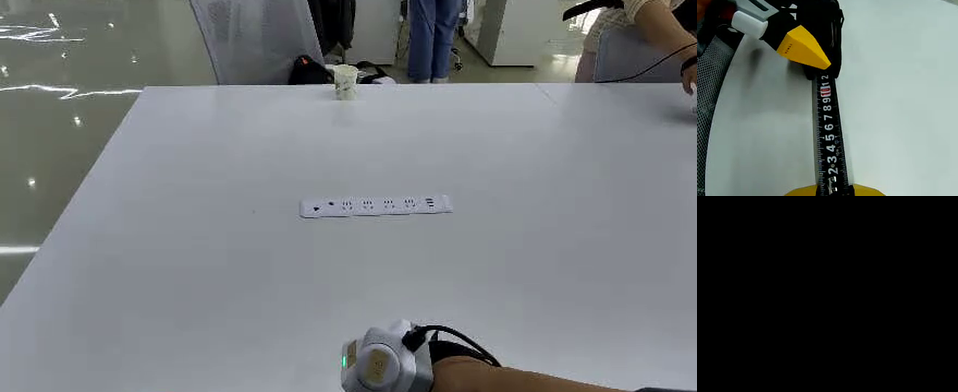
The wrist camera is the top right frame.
- Depth-wise, which is further back, the blade near x=830, y=135 or the spot at pixel x=907, y=106?
= spot at pixel x=907, y=106
- how far away is the spot at pixel x=786, y=152 from the camera in this shot
(Unit: m) Round it. Digits only.
= 0.14
- Which lies at the greater depth: the spot at pixel x=869, y=12 or the spot at pixel x=870, y=99?
= spot at pixel x=869, y=12
- how much behind the spot at pixel x=951, y=163 is the spot at pixel x=740, y=61
(Unit: m) Round it. Digits only.
= 0.10
